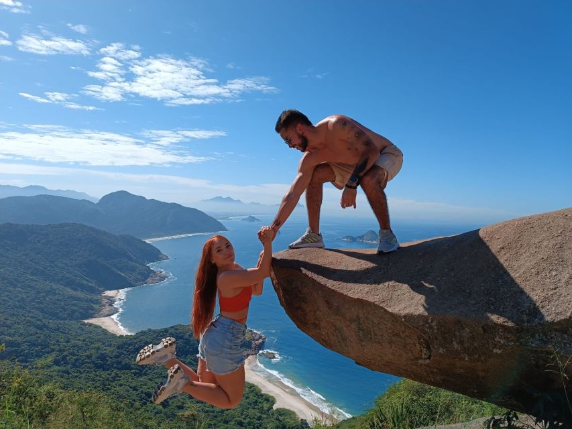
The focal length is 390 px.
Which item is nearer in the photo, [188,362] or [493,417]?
[493,417]

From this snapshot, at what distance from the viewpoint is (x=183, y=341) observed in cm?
4569

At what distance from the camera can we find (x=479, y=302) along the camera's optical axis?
3.29 meters

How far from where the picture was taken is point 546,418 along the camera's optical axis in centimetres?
304

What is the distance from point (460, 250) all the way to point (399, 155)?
133 cm

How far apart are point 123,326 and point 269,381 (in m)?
32.1

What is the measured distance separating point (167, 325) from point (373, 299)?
5900 cm

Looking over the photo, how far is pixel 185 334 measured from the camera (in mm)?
46906

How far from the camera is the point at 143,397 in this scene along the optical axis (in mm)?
30781

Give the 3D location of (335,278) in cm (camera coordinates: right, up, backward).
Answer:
(53, -68, -418)

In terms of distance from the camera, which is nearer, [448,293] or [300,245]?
[448,293]

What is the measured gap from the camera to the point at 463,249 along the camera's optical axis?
3.86 metres

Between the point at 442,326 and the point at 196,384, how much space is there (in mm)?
2232

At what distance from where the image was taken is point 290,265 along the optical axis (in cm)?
452

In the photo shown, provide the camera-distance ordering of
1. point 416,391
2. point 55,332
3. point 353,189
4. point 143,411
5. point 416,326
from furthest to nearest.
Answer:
1. point 55,332
2. point 143,411
3. point 416,391
4. point 353,189
5. point 416,326

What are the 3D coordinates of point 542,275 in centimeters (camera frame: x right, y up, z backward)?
(209, -49, -321)

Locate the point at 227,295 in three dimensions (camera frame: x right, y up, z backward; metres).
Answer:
(-0.55, -0.77, -3.74)

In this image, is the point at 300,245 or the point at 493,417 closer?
the point at 493,417

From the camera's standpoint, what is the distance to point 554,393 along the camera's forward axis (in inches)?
123

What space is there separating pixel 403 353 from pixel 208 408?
31.7 metres

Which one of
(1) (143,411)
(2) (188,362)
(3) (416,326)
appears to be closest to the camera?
(3) (416,326)

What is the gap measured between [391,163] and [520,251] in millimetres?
1599

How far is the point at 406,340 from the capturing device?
3.62 metres
